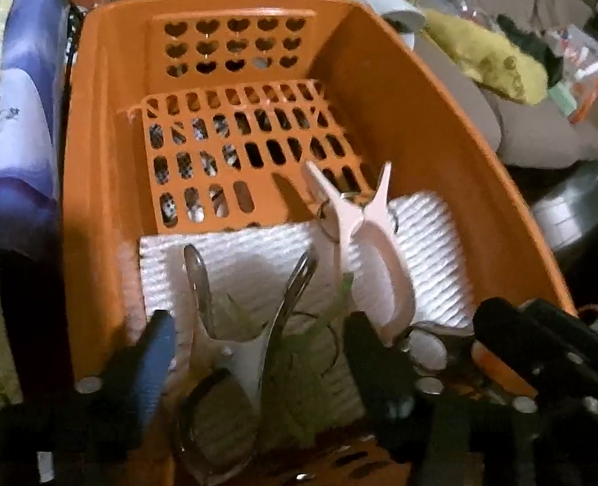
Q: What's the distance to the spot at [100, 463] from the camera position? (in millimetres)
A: Maybe 49 millimetres.
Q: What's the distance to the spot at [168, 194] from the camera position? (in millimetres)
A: Maybe 212 millimetres.
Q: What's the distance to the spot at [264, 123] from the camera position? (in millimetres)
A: Maybe 266 millimetres.
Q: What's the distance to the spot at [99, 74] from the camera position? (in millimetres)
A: Maybe 157 millimetres.
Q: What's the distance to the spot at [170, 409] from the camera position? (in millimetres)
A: Maybe 131 millimetres.
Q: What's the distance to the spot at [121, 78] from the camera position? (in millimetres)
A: Maybe 215 millimetres.
